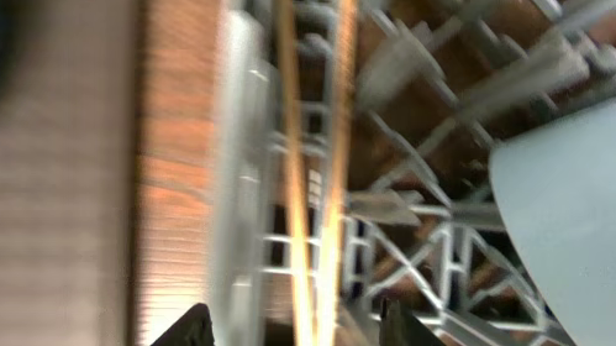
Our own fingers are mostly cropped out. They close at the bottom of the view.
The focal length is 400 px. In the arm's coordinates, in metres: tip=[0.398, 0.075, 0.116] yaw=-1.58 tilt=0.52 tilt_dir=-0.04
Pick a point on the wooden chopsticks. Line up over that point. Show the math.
Wooden chopsticks: pixel (330, 227)
Where the gripper would land: (284, 277)
Gap right in the picture ≈ 0.022 m
Gap up in the picture ≈ 0.027 m
Picture right, in the arm's axes = (cos(yaw), sin(yaw)) = (cos(-1.58), sin(-1.58)) = (-0.009, -1.000)
Picture up, in the arm's axes = (-sin(yaw), cos(yaw)) = (1.000, -0.009)
Move = gap right × picture right + gap up × picture up = 0.022 × (-0.009, -1.000) + 0.027 × (1.000, -0.009) = (0.027, -0.022) m
New position = tip + move = (0.398, 0.075) + (0.027, -0.022) = (0.425, 0.053) m
Length of the move = √(0.027² + (-0.022)²) = 0.035 m
Lined up to begin with (within 0.02 m)? 0.035 ≥ 0.02, so no
